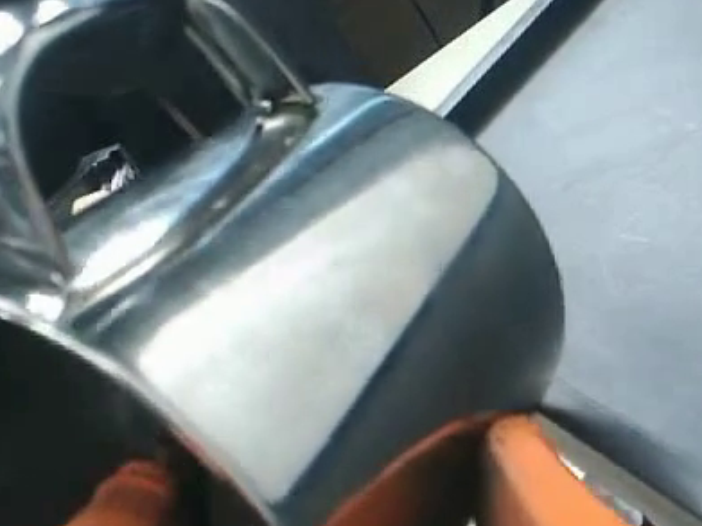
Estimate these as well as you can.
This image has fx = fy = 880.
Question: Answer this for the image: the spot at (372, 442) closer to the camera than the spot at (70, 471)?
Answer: yes

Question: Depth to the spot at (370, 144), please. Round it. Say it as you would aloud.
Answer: five inches

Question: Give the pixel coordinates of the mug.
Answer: (322, 277)

